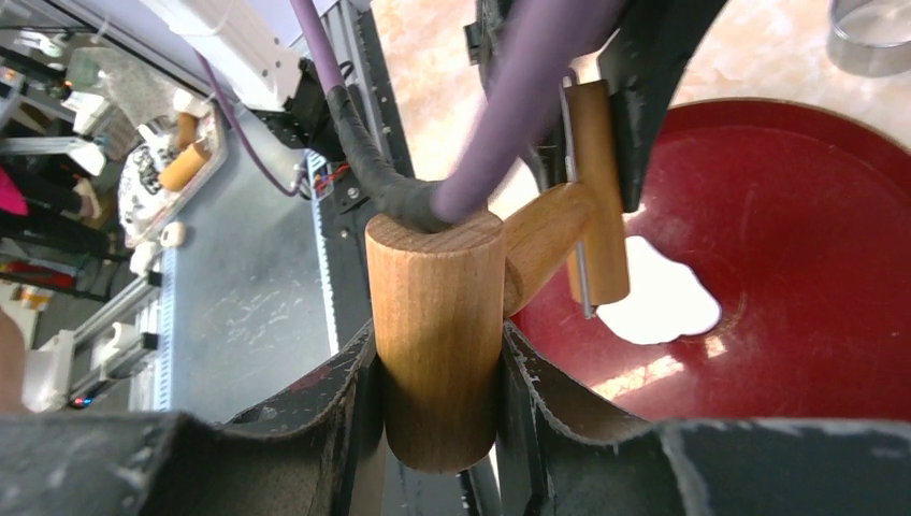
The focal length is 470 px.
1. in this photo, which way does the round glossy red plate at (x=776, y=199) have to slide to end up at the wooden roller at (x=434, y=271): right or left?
Left.
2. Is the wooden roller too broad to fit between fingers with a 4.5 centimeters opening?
No.
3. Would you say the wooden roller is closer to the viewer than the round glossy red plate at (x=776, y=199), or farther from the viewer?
Closer.
